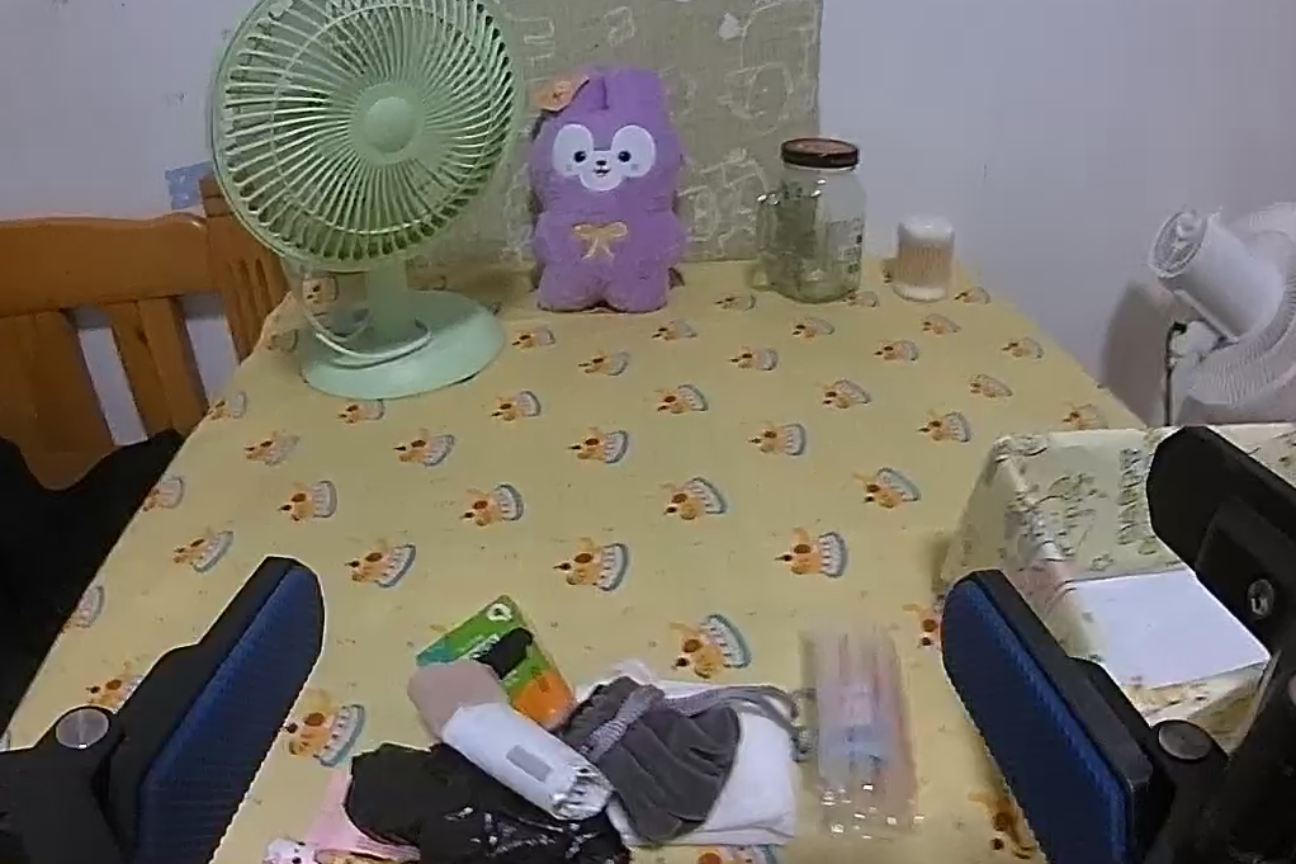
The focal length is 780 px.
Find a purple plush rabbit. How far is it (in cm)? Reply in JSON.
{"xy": [608, 196], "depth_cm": 66.6}
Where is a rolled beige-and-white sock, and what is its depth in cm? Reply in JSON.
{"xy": [512, 747], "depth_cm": 23.4}
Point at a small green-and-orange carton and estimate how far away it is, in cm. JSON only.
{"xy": [493, 652], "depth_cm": 30.2}
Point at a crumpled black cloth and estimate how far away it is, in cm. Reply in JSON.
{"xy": [493, 836], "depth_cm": 22.0}
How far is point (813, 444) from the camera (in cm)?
49.6
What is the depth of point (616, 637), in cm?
35.5
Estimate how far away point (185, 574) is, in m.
0.385
